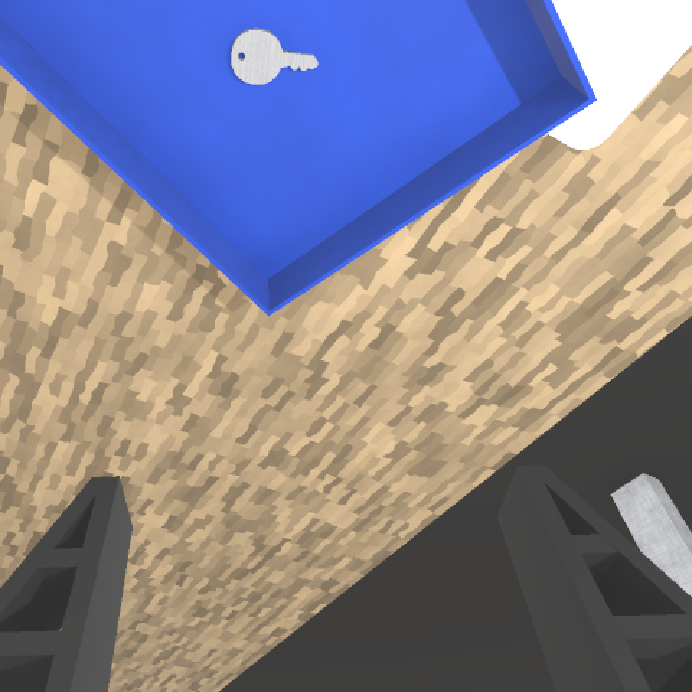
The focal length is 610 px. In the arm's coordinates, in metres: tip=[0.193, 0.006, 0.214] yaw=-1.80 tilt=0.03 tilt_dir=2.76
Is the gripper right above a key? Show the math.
Key: at (264, 56)
Where the gripper would land: (274, 55)
Offset right in the picture ≈ -0.005 m
Offset up in the picture ≈ 0.000 m
Picture right, in the arm's axes = (cos(yaw), sin(yaw)) = (cos(-1.80), sin(-1.80)) = (-0.227, -0.974)
Picture up, in the arm's axes = (-sin(yaw), cos(yaw)) = (0.974, -0.227)
Move = offset right · picture right + offset up · picture up = -0.005 · (-0.227, -0.974) + 0.000 · (0.974, -0.227) = (0.001, 0.005) m
Goal = tip + move = (0.193, 0.006) + (0.001, 0.005) = (0.194, 0.011) m
Length of the move = √(0.001² + 0.005²) = 0.005 m
Lined up (within 0.02 m)? 0.005 < 0.02, so yes
